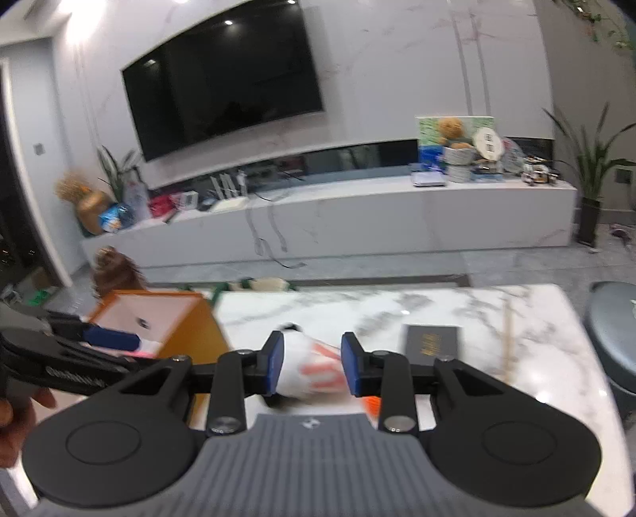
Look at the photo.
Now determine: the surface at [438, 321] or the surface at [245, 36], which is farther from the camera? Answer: the surface at [245, 36]
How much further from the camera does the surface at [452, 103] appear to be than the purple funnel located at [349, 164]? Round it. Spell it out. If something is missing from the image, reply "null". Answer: null
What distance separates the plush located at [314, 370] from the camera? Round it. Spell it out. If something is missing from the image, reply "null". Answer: thirty-one centimetres
